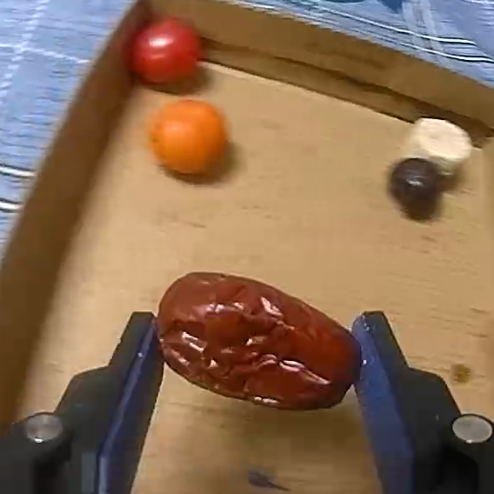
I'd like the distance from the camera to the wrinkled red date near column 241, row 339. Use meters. around 0.103 meters
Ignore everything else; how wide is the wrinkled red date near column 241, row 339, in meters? around 0.024 meters
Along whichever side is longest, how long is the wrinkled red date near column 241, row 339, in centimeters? around 4.2 centimeters
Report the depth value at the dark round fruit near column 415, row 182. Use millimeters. around 226 millimeters
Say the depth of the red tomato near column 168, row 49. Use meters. around 0.228 meters
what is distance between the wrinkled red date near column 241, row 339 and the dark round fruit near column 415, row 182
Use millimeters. around 146 millimeters
